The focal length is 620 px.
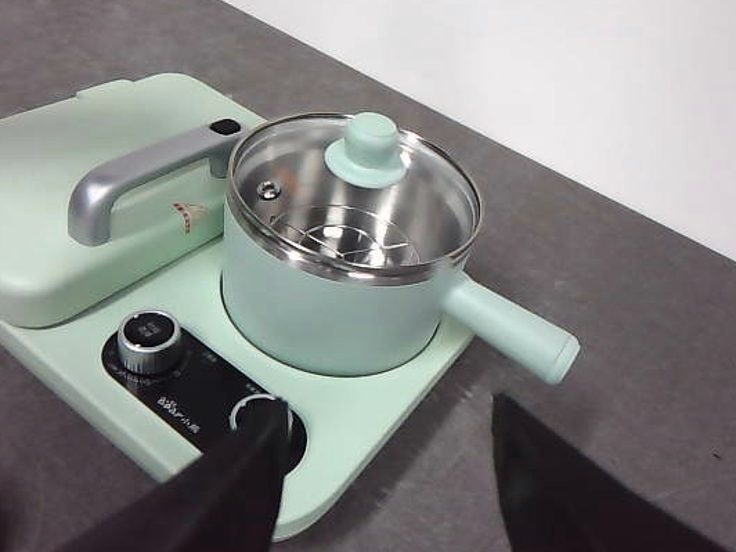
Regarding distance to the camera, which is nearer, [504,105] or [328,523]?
[328,523]

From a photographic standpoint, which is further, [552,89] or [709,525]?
[552,89]

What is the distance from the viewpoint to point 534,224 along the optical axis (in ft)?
2.125

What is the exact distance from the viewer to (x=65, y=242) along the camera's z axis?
374 mm

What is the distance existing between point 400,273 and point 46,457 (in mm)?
232

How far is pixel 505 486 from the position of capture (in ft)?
0.357

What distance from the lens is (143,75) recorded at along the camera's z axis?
0.708 m

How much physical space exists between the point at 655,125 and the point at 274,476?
0.673m

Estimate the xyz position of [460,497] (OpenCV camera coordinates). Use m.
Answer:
(0.059, 0.142, 0.402)

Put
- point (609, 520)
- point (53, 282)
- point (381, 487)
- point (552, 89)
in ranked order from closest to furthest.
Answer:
point (609, 520) → point (53, 282) → point (381, 487) → point (552, 89)

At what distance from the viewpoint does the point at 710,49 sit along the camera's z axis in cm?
60.4

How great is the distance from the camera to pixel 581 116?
2.307 feet

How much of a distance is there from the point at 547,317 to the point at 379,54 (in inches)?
17.57

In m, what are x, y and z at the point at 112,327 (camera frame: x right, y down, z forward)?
(-0.151, 0.030, 0.377)

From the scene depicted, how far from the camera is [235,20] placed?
2.851 ft

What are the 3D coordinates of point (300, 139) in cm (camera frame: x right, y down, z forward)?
(-4.5, -9.3, 42.2)

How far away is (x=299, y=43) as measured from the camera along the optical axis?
0.858 m

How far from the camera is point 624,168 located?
2.304ft

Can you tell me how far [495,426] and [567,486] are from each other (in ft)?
0.102

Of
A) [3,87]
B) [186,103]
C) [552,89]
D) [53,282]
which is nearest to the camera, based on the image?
[53,282]

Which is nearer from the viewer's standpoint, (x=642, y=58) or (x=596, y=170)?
(x=642, y=58)

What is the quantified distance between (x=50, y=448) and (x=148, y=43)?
0.554m

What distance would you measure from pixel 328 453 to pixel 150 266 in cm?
16.9
